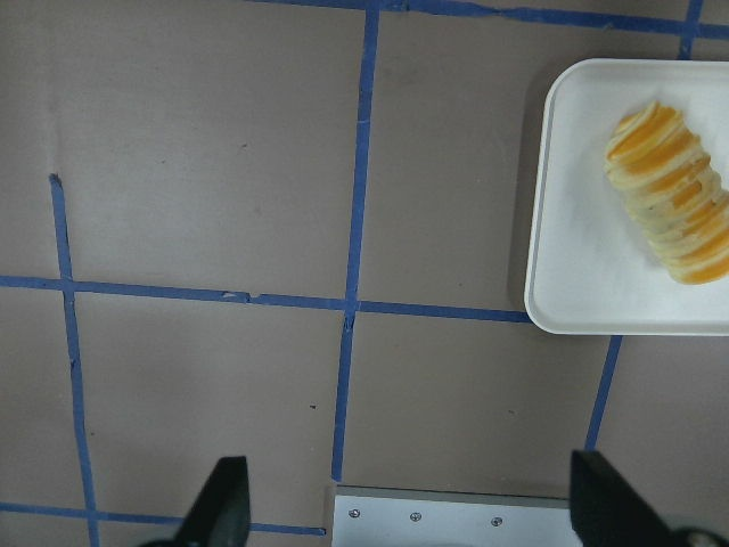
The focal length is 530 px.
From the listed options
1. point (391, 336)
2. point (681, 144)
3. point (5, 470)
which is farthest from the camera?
point (5, 470)

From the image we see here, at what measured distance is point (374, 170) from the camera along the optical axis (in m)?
0.42

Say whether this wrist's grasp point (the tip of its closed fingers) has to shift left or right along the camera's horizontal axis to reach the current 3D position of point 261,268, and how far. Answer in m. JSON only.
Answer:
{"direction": "left", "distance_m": 0.101}

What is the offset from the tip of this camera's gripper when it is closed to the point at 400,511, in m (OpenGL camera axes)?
(0.021, -0.174, -0.357)

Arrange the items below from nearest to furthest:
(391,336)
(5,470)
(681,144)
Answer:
1. (681,144)
2. (391,336)
3. (5,470)

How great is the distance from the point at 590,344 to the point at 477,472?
163 mm

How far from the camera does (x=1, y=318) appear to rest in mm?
464

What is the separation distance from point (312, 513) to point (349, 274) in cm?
25.3

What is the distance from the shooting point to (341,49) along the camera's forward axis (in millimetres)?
397

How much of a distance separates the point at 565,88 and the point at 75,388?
19.38 inches

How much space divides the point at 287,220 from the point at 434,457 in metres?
0.26

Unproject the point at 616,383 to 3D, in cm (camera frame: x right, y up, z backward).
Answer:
(22.8, -10.0, -48.2)

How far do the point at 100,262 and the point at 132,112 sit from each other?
0.425 ft

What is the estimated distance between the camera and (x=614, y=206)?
1.421 feet

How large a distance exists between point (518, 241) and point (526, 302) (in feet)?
0.17

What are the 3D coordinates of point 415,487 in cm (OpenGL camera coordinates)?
(4.7, -20.8, -51.7)

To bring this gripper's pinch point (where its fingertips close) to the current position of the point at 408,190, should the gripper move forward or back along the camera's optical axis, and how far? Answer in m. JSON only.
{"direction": "forward", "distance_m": 0.269}

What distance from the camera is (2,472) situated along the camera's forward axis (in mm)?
514

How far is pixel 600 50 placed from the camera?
1.305ft

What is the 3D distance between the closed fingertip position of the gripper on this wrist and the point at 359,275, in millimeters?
297

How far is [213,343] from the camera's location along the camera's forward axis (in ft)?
1.54

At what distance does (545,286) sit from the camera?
45.2 cm

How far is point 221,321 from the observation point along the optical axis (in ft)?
1.52

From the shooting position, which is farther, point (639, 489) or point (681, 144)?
point (639, 489)

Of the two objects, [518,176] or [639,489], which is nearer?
[518,176]

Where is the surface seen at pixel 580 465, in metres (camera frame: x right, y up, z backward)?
(0.056, -0.050, -0.139)
